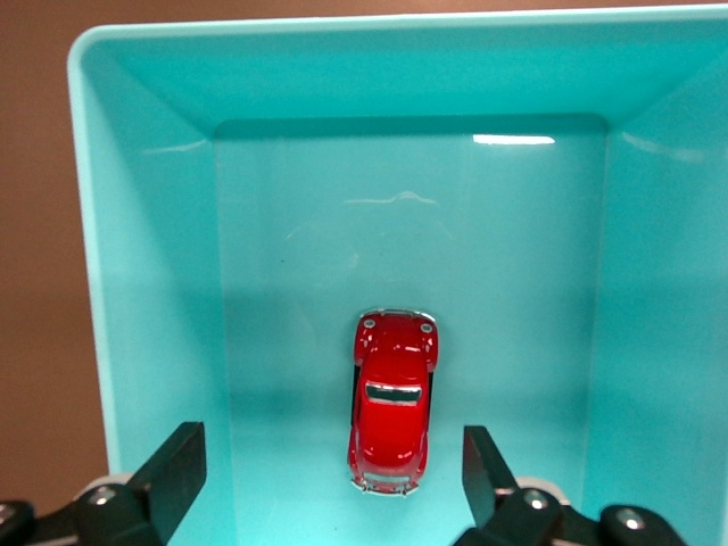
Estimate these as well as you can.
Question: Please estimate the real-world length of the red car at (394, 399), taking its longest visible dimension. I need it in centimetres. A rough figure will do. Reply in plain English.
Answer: Based on the photo, the length of the red car at (394, 399) is estimated at 10 cm.

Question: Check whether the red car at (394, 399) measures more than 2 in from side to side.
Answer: nope

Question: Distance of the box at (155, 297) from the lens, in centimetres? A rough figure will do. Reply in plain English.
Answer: The box at (155, 297) is at a depth of 21 cm.

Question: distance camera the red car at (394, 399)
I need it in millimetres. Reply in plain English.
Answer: The distance between the lens and the red car at (394, 399) is 225 mm.

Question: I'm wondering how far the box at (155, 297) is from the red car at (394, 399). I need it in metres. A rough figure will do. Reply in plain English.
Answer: The vector from the red car at (394, 399) to the box at (155, 297) has a length of 0.13 m.

